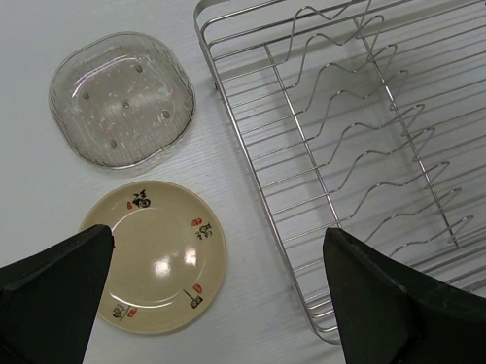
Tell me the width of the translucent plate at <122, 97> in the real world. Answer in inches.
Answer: That'd be about 5.8 in.
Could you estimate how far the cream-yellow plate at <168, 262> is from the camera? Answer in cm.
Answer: That's 39.1 cm.
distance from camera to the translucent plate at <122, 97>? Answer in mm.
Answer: It's 418 mm away.
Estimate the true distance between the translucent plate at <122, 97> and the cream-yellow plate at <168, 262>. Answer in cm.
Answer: That's roughly 18.7 cm.
